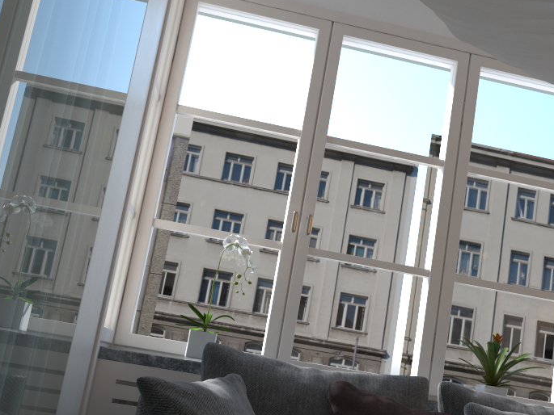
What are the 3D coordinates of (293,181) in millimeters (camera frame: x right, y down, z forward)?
(77, -117, 3231)

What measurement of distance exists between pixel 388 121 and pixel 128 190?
27.1 metres

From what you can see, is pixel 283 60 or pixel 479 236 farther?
pixel 479 236

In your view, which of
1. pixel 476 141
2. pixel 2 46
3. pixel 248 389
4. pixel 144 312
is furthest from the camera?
pixel 144 312

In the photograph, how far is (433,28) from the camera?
137 inches

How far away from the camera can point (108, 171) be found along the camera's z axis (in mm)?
2164

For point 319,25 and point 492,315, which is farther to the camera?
point 492,315

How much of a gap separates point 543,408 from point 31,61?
86.2 inches

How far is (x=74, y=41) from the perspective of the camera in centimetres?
148

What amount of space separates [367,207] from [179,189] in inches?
625

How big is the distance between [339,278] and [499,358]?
5516 centimetres

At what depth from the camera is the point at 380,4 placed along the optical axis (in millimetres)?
3476

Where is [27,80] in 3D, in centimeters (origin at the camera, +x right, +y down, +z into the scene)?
(-41, -21, 121)

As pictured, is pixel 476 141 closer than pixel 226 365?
No

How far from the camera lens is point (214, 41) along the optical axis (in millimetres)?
30749

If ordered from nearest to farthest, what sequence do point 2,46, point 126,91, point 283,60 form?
point 2,46, point 126,91, point 283,60

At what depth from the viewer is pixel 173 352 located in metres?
3.01

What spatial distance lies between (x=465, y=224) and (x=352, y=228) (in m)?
9.53

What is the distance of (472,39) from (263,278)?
58206 millimetres

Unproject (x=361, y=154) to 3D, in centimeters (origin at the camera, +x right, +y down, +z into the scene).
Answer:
(705, -438, 5927)

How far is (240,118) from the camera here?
3280 mm

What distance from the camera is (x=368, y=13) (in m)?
3.46

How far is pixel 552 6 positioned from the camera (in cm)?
116
